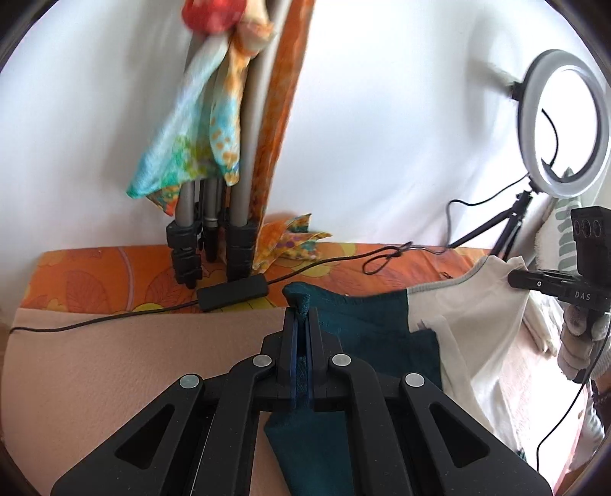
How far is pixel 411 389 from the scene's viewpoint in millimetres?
62

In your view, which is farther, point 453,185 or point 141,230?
point 453,185

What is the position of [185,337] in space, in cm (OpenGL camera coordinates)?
(-9.6, -6.8, -16.9)

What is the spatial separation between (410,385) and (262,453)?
0.12 meters

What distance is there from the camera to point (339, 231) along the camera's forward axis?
0.28 meters

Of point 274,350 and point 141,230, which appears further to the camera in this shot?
point 141,230

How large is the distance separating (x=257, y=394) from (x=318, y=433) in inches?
4.28

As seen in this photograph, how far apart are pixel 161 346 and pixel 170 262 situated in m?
0.10

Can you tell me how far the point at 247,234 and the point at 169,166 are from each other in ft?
0.28

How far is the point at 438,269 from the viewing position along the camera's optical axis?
1.095 feet

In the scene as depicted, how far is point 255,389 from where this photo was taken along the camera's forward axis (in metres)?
0.07

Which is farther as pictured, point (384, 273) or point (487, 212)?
point (487, 212)

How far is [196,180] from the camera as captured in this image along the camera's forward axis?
5.70 inches

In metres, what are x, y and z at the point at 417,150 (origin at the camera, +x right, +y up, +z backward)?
(0.128, 0.114, -0.218)

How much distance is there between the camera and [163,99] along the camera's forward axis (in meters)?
0.13

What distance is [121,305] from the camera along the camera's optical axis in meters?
0.17

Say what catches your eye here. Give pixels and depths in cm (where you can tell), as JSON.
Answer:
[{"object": "black box", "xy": [233, 292], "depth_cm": 20.3}, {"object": "folded tripod", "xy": [214, 229], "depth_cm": 18.5}, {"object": "ring light", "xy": [561, 122]}, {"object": "beige blanket", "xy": [115, 363], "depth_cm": 12.9}]

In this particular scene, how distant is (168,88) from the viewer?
0.12 m
